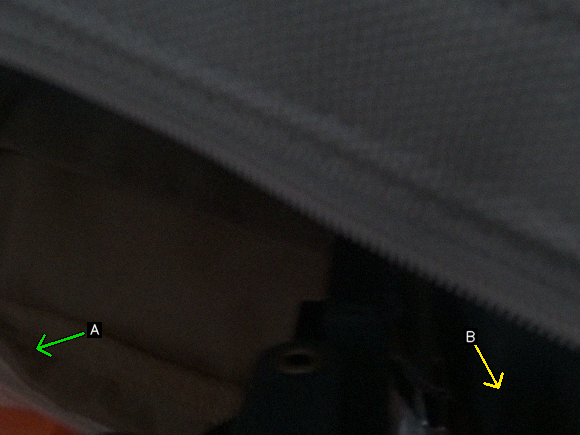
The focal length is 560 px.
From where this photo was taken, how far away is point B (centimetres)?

7

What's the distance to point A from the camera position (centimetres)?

13

